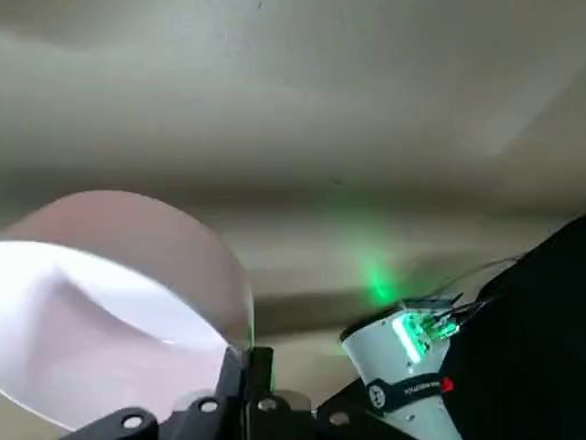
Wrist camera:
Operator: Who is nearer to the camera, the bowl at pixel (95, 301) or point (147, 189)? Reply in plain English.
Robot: For the bowl at pixel (95, 301) versus point (147, 189), closer to the camera is the bowl at pixel (95, 301).
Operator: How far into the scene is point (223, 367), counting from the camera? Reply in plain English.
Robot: The camera sees point (223, 367) at a depth of 5.3 inches.
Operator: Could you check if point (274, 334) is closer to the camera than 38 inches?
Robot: Yep.
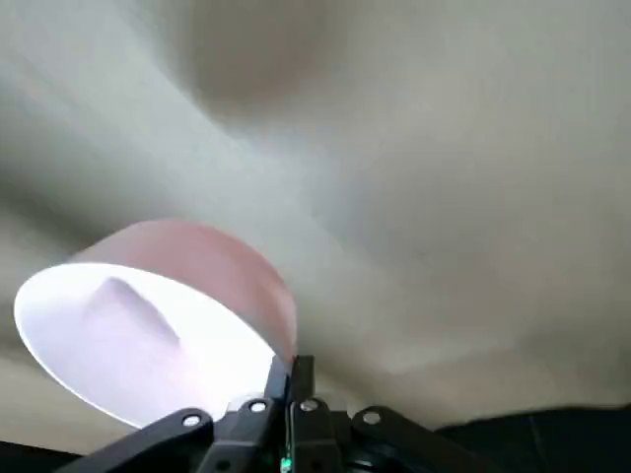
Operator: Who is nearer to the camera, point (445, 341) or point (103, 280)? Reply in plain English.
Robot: For point (445, 341) versus point (103, 280), closer to the camera is point (103, 280).
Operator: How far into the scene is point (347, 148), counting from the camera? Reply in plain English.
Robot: The camera sees point (347, 148) at a depth of 9.8 inches.
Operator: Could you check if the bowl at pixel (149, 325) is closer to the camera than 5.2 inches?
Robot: Nope.
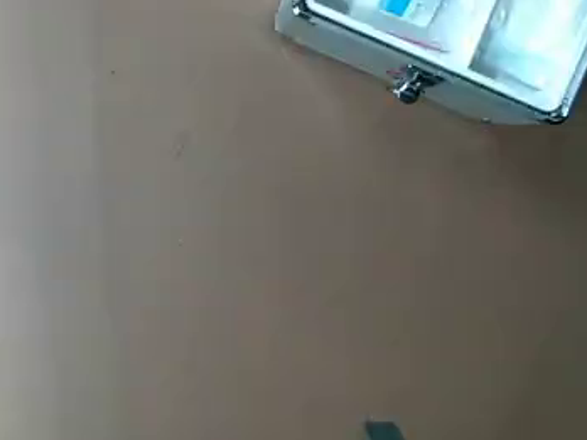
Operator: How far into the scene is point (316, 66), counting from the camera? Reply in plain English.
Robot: The camera sees point (316, 66) at a depth of 25.5 inches.
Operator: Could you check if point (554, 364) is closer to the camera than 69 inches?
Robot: Yep.
